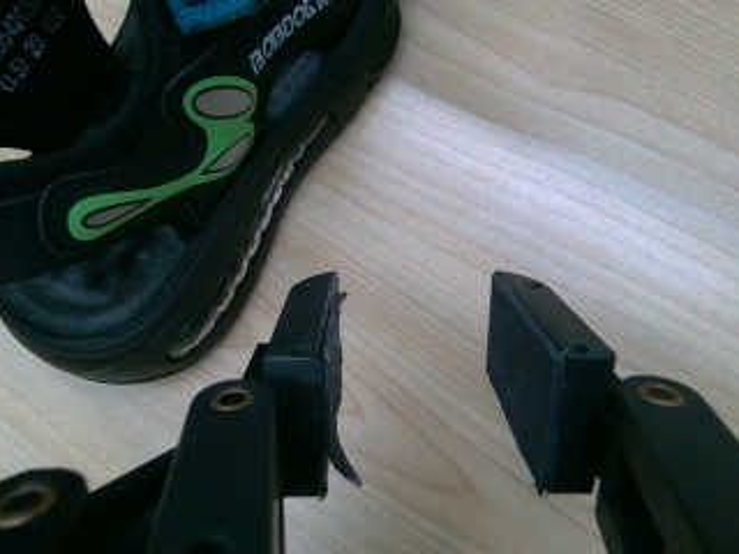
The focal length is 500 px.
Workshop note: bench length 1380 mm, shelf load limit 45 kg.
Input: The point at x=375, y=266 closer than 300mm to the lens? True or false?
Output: True
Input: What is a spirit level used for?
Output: It is used to check whether a surface is perfectly horizontal or vertical.
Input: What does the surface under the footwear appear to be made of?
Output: It appears to be made of light-coloured wood or a wood-look material.
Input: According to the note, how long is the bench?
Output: 1380 mm
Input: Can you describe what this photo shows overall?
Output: A black sandal with a green and grey pattern sits on a pale surface with wood grain. In the foreground, two black gripper jaws are open, with nothing between them.
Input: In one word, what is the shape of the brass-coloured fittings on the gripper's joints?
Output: Round
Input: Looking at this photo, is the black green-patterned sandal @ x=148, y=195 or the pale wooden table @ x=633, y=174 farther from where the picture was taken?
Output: The pale wooden table
